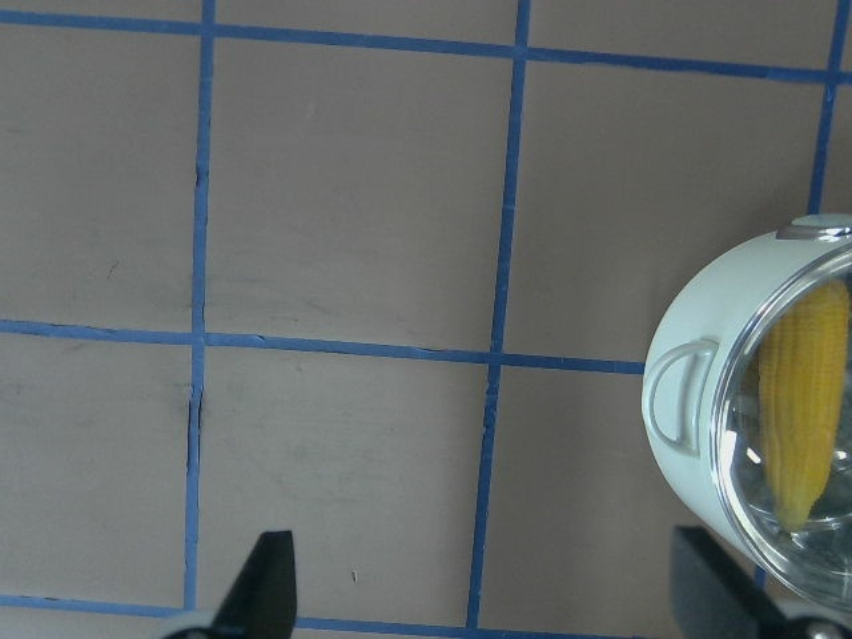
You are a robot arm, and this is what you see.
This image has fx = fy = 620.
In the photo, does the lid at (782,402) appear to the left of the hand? No.
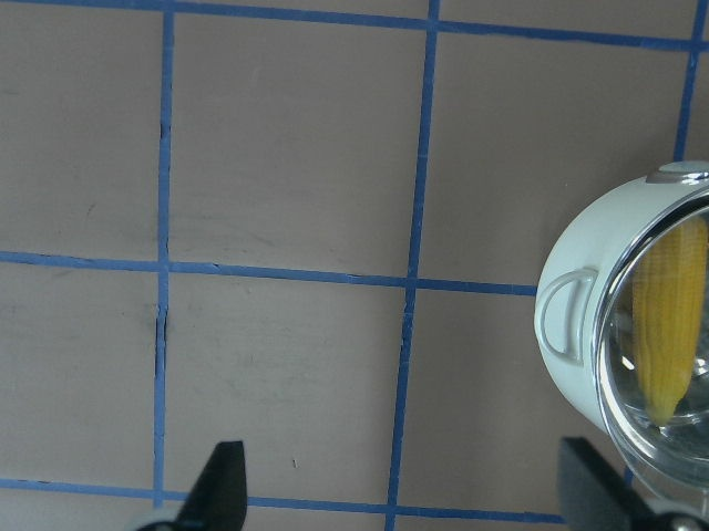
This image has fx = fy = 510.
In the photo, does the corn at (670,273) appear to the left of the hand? No.
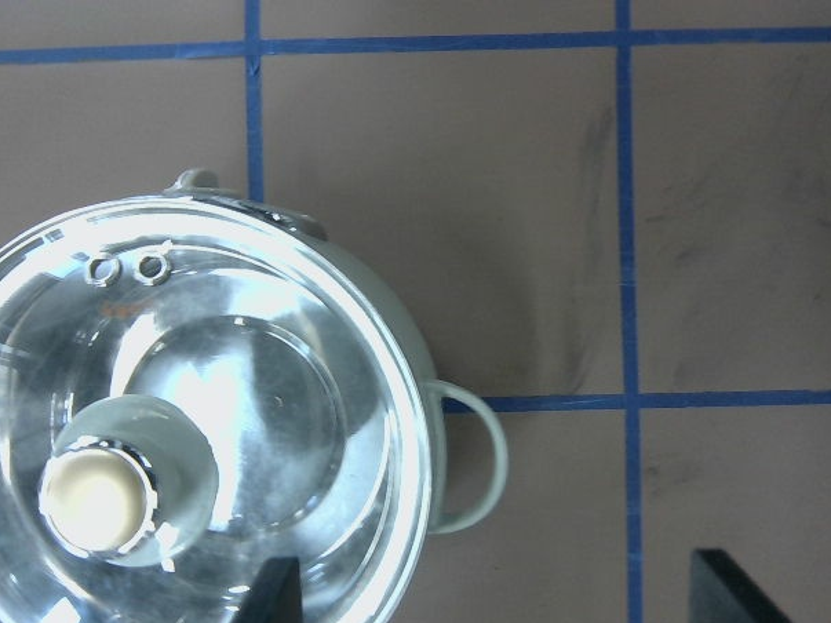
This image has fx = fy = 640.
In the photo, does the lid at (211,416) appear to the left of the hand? Yes.
